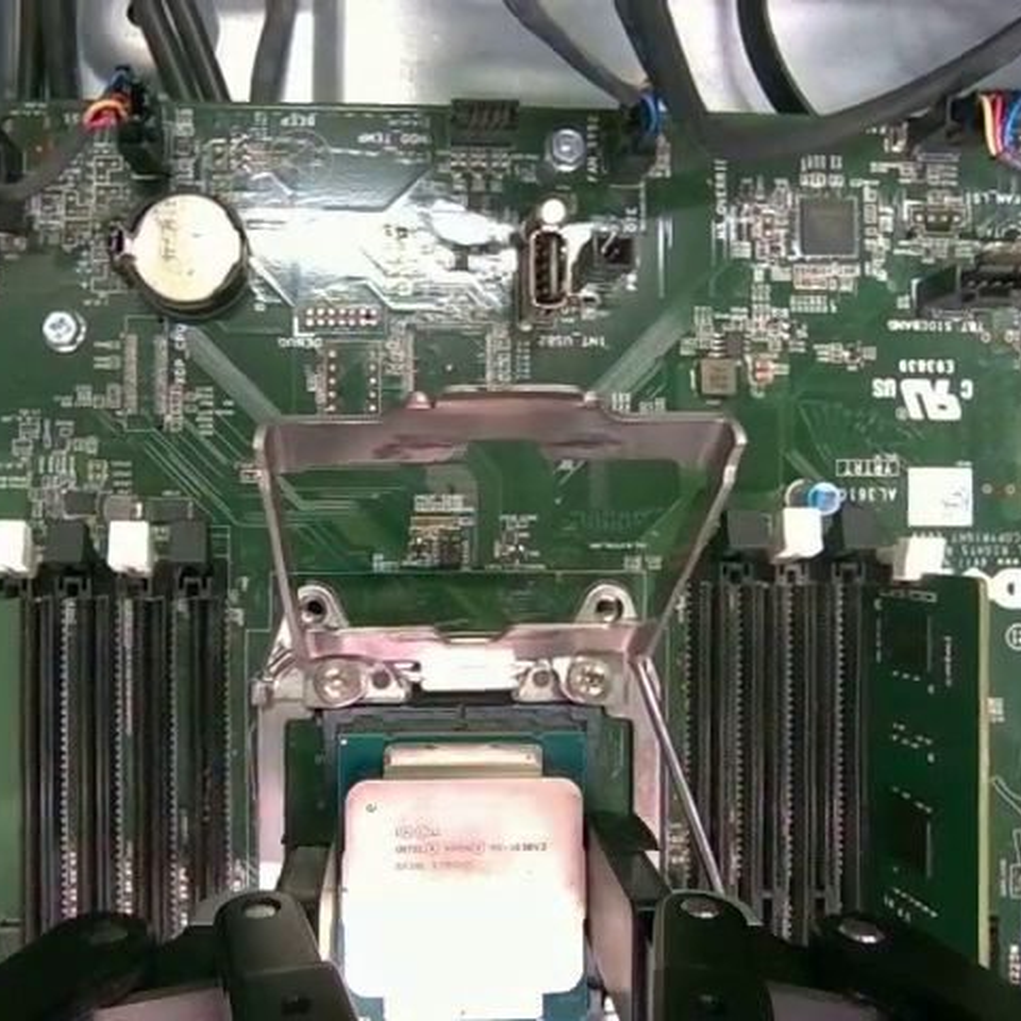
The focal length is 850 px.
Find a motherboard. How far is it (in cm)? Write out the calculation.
Location: (834, 349)
Opposite edges: (530, 852), (546, 110)
Span in the image = sqrt((546 - 530)**2 + (852 - 110)**2) = 742 px
Physical span ~ 13.9 cm
Distance = focal length * physical span / span in the image = 850 * 13.9 / 742 = 15.9 cm
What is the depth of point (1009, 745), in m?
0.164
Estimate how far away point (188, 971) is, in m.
0.101
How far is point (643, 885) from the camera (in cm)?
12.2
